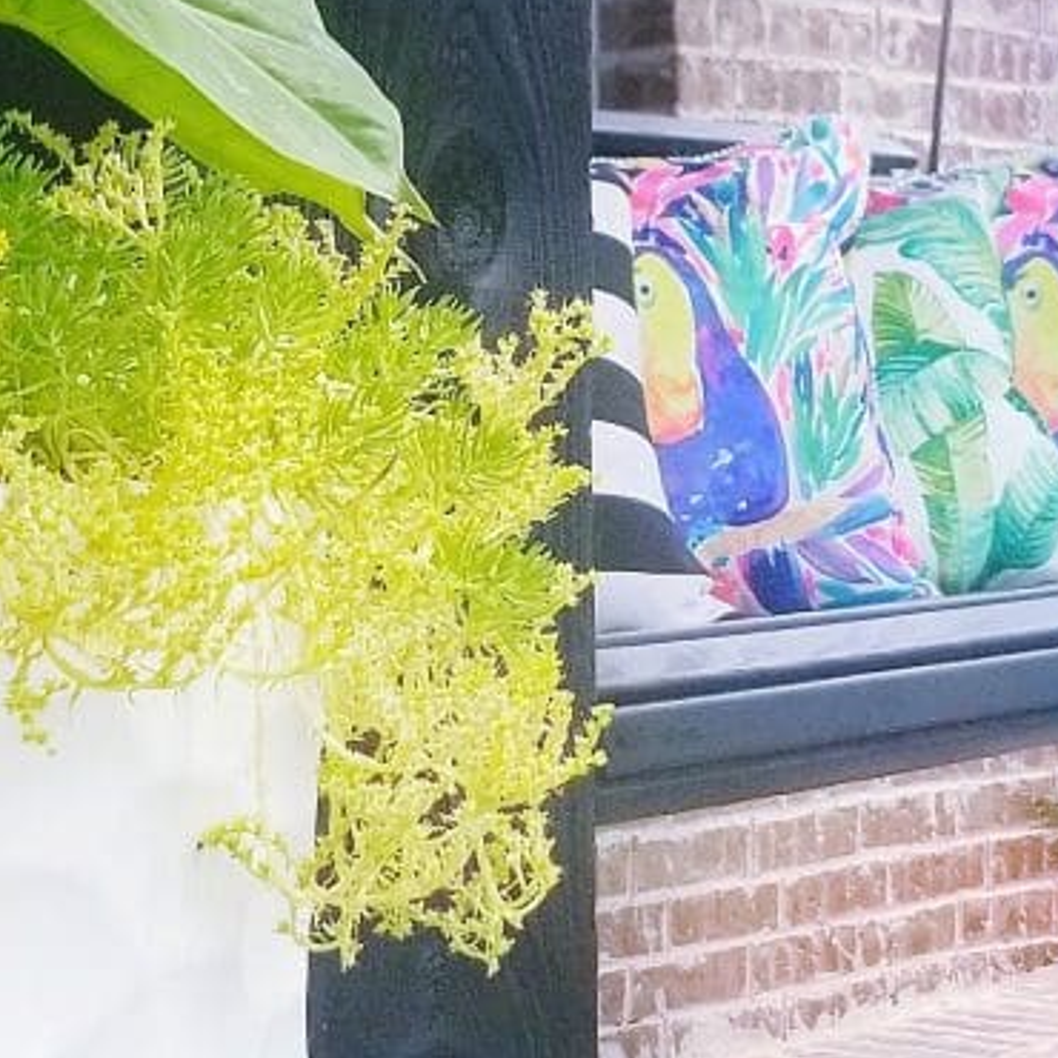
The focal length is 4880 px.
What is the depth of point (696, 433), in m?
4.269
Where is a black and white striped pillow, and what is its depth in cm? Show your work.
Pixel: (630, 456)
Opposite edges: (599, 170), (653, 633)
Size in the image = √((653 - 599)² + (633 - 170)²) = 466 px
Actual size ≈ 38.0 cm
Depth = focal length · actual size / size in the image = 4880 · 38.0 / 466 = 397.9 cm
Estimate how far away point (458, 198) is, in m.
2.648
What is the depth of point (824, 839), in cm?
585.5
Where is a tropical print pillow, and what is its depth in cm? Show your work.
Pixel: (767, 373)
Opposite edges: (730, 152), (810, 610)
Size in the image = √((810 - 730)² + (610 - 152)²) = 465 px
Actual size ≈ 41.1 cm
Depth = focal length · actual size / size in the image = 4880 · 41.1 / 465 = 431.3 cm
